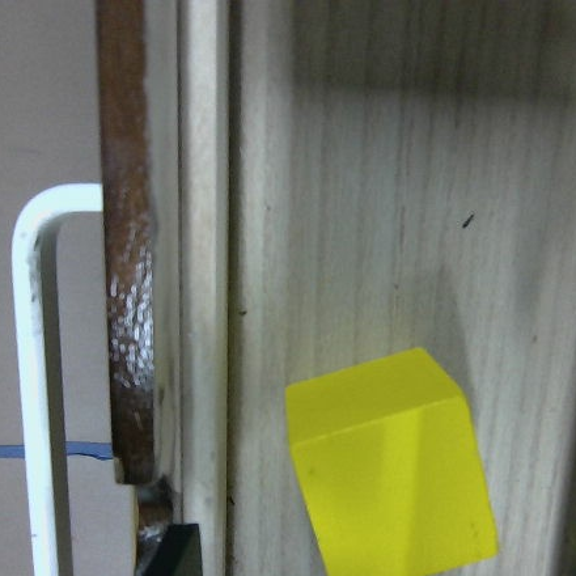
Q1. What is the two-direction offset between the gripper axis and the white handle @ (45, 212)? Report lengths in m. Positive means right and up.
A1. [-0.087, 0.084]

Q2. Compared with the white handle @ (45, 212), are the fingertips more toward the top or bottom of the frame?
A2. bottom

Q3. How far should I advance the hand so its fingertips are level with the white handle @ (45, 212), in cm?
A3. 0.5

